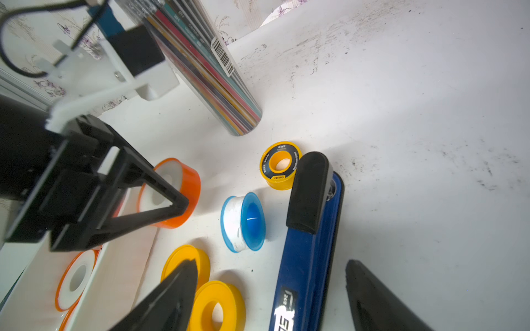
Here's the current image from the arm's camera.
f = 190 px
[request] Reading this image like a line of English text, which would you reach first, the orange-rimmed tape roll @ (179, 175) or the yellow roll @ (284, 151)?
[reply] the orange-rimmed tape roll
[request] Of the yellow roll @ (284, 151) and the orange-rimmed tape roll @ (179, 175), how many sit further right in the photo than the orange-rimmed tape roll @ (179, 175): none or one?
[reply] one
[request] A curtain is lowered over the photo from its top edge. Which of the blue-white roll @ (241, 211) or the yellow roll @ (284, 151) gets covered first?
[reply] the yellow roll
